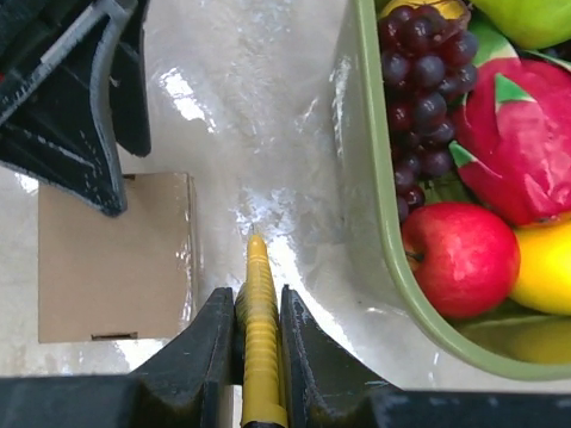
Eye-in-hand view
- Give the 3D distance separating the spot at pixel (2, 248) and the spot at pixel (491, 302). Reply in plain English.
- Estimated: 35.8 cm.
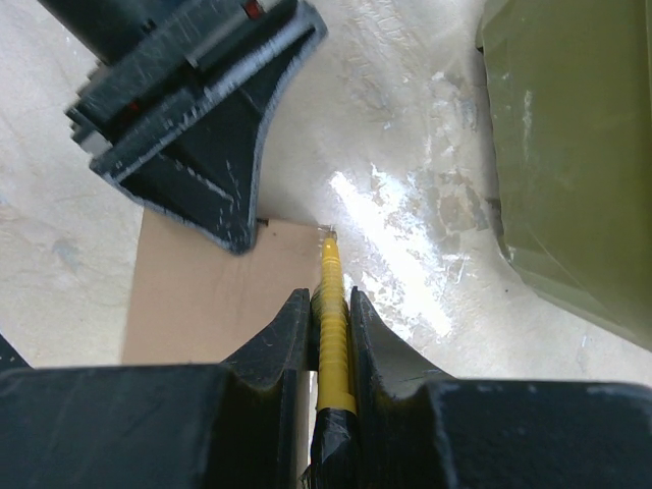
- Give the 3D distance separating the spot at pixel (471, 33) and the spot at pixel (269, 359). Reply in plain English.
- Estimated: 27.4 cm.
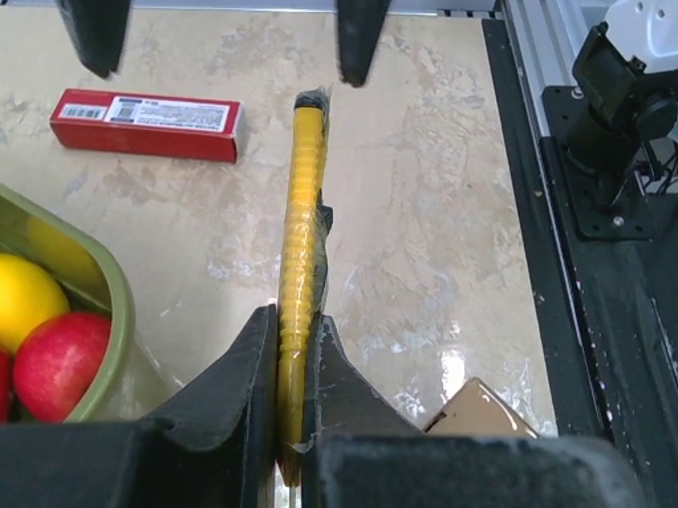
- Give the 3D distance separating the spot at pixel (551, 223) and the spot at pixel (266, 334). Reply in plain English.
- Estimated: 44.6 cm.
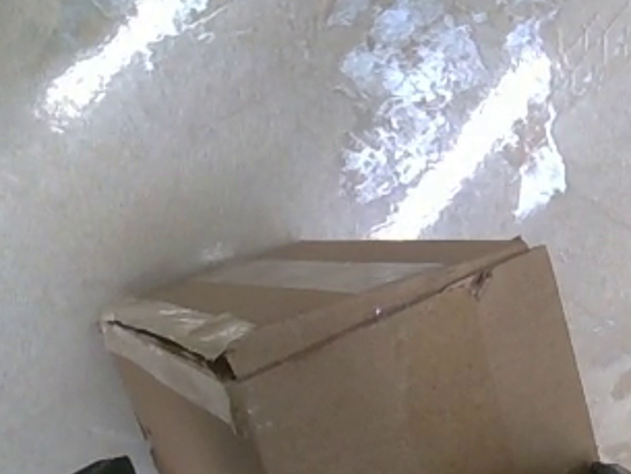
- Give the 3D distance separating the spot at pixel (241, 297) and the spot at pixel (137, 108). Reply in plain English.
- Estimated: 8.6 cm.
